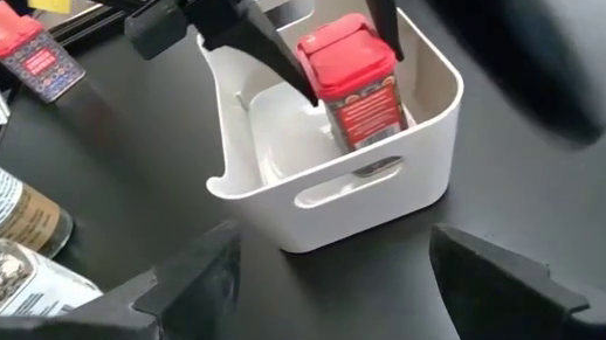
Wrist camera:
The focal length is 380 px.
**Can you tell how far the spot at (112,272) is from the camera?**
That's 28.9 cm.

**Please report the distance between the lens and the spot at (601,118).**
Roughly 23.5 cm from the viewpoint.

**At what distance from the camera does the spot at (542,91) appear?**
Roughly 26.2 cm from the viewpoint.

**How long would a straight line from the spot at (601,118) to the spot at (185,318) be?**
About 27.2 cm apart.

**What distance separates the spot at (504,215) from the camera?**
I'd say 21.8 cm.

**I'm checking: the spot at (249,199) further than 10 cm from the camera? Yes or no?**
yes

